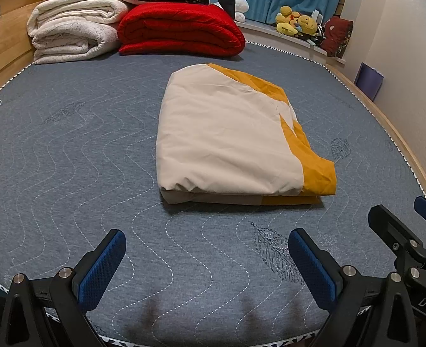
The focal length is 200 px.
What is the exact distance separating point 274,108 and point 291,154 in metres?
0.15

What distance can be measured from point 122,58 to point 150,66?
177 mm

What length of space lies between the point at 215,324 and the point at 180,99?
1.268 ft

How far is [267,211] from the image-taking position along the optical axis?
0.33 m

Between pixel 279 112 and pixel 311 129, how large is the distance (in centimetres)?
17.2

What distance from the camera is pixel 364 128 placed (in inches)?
24.81

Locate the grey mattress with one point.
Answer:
[65,178]

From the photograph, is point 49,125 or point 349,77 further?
point 349,77

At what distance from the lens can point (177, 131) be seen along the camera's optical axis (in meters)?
0.31

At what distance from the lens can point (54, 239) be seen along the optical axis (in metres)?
0.22

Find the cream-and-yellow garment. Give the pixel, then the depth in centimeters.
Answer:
(233, 136), 31.6 centimeters

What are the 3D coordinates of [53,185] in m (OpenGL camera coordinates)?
(-0.291, -0.024, -0.269)

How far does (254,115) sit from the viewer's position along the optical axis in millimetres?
377

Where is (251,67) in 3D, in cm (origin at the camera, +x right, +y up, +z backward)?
(16.9, 45.7, -75.3)

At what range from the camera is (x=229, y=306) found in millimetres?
220

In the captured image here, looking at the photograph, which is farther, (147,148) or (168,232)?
(147,148)

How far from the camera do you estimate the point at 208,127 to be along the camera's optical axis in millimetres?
322

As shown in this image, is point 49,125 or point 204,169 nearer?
point 204,169

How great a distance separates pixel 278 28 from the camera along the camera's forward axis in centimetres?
103.5
